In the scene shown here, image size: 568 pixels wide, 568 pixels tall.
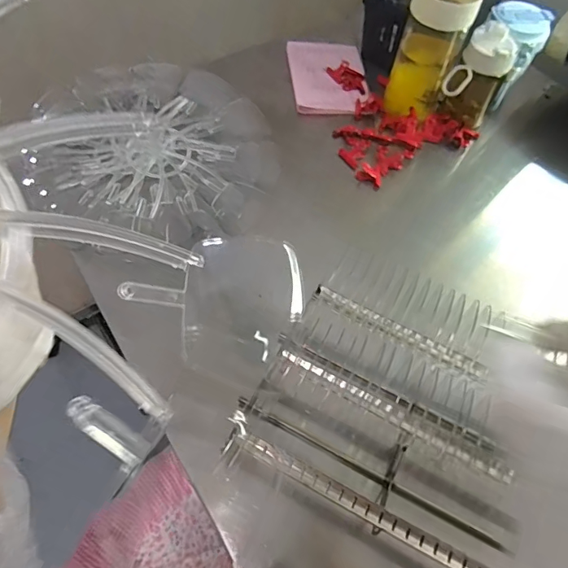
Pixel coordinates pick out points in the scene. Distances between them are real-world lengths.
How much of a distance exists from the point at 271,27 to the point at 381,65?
3.042ft

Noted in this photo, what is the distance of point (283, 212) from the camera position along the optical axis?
2.156 feet

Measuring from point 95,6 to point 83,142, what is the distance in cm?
78.9

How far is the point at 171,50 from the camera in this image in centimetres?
138.1

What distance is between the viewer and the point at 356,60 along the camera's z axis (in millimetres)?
819

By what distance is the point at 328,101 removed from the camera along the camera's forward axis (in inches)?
29.71

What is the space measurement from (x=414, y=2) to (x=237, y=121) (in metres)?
0.289

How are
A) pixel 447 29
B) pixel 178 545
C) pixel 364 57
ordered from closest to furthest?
1. pixel 178 545
2. pixel 447 29
3. pixel 364 57

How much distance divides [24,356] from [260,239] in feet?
1.589

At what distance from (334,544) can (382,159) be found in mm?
538

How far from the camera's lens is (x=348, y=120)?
2.497ft

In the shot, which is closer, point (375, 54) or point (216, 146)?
point (216, 146)

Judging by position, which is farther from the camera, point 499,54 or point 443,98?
point 443,98

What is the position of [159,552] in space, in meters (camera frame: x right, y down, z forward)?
(-0.120, 0.261, 0.454)

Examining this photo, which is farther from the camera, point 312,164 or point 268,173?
point 312,164

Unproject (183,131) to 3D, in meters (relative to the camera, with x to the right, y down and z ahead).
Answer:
(-0.141, -0.214, 0.655)

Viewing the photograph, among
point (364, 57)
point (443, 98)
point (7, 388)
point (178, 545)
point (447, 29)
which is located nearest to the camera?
point (7, 388)

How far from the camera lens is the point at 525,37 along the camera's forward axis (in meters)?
0.681

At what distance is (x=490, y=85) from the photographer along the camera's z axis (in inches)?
27.88

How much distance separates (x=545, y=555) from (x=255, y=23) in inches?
66.67

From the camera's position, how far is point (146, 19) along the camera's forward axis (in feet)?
4.259

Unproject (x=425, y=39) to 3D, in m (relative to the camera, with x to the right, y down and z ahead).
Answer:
(0.199, -0.344, 0.659)

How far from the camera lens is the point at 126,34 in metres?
1.262
